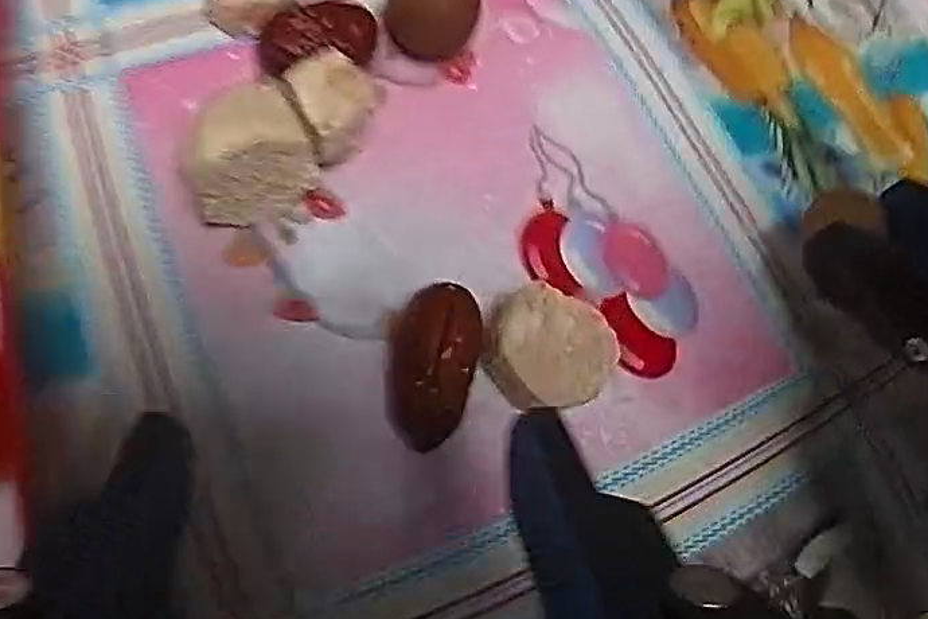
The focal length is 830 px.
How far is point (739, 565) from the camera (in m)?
0.146
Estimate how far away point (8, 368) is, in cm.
12.6
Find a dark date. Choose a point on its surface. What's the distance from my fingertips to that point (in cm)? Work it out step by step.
Where the fingertips would meet: at (348, 432), depth ≈ 13.1 cm
Dark date: at (439, 339), depth ≈ 15.2 cm
Forward = object depth - fingertip depth = 15.2 - 13.1 = 2.1 cm
Right of the fingertips ≈ 1.7 cm
Down from the fingertips ≈ -1.2 cm
Distance = √(forward² + right² + down²) = √(2.1² + 1.7² + (-1.2)²) = 3.0 cm
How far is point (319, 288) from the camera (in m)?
0.170
